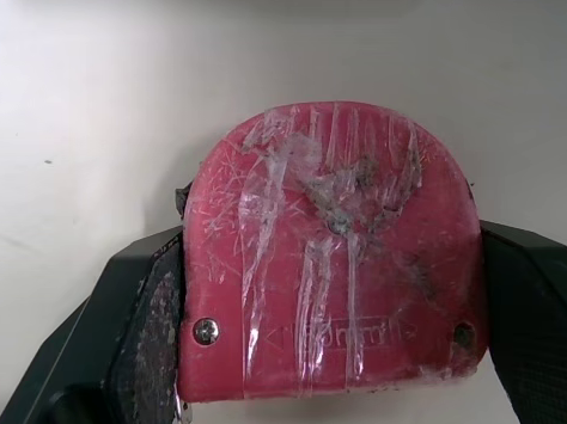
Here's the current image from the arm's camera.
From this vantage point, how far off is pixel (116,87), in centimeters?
12
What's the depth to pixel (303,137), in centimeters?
9
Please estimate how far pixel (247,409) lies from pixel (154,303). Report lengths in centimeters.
3
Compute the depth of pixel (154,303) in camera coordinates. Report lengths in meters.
0.07
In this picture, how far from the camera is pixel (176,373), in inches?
3
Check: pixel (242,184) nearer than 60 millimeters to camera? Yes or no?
No
